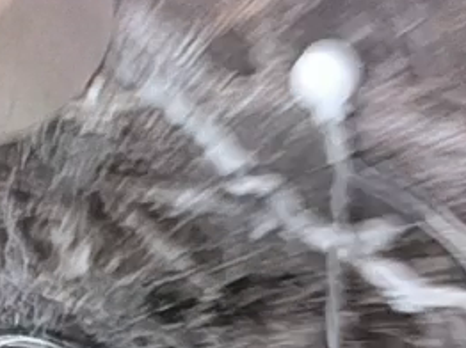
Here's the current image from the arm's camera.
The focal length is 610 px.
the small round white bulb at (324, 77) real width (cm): 1.7
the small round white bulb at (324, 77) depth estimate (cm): 14.9
